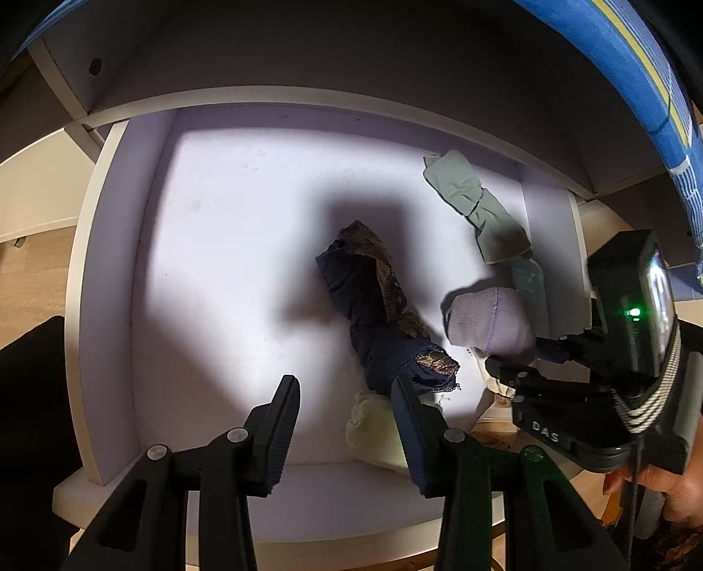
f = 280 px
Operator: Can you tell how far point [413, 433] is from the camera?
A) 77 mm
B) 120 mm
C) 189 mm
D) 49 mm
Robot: A)
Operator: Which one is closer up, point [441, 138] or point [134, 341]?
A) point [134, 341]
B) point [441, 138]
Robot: A)
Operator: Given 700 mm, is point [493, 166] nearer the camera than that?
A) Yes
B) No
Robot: A)
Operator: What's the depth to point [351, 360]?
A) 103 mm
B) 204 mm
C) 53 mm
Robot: B)
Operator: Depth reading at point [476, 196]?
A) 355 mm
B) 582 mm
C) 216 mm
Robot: C)
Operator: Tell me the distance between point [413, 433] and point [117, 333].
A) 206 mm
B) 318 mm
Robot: A)
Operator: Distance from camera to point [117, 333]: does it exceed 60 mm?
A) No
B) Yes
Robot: B)
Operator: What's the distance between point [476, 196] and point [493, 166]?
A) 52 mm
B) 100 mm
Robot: B)
